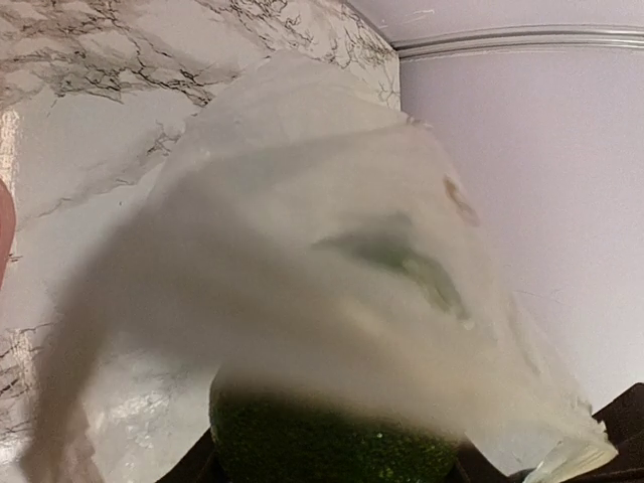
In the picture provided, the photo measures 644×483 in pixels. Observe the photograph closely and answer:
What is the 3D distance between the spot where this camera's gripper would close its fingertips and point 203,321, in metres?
0.186

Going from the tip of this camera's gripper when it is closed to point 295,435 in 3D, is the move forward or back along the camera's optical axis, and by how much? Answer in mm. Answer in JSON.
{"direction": "back", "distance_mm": 36}

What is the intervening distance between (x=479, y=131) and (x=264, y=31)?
41.7cm

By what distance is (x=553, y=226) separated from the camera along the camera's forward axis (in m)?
0.485

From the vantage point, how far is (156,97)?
0.678ft

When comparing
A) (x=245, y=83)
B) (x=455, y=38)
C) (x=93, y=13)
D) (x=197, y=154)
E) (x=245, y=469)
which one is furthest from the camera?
(x=455, y=38)

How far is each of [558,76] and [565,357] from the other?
493 millimetres

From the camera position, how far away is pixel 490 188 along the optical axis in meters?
0.541

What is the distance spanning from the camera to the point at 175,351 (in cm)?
23.6

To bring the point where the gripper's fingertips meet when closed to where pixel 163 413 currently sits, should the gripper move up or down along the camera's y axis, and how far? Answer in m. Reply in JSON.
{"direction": "down", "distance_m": 0.077}

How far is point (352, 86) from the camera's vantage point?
0.429 meters

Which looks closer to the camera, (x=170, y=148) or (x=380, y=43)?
(x=170, y=148)

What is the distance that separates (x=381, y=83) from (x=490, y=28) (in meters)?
0.235

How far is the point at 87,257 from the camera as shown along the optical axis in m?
0.177

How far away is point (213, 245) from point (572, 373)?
0.613m

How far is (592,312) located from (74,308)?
67.5 cm

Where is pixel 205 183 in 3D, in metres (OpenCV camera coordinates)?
(-0.097, -0.051, 0.254)

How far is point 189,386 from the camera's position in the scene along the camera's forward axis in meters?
0.248

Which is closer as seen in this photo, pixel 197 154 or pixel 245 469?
pixel 245 469

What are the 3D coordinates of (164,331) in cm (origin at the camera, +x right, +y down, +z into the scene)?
(-12.2, 6.2, 22.9)

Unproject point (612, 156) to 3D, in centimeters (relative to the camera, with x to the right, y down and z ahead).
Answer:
(47.2, -15.2, 41.4)

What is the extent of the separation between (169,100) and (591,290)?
0.635 meters

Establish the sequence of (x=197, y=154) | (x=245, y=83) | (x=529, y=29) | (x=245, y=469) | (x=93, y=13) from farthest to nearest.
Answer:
(x=529, y=29) → (x=245, y=83) → (x=197, y=154) → (x=93, y=13) → (x=245, y=469)

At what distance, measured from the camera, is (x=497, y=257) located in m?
0.544

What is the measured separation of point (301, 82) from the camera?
0.342 meters

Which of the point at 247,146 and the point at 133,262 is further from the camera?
the point at 247,146

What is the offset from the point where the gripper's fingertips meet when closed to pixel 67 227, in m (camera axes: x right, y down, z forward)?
(-0.160, -0.065, 0.073)
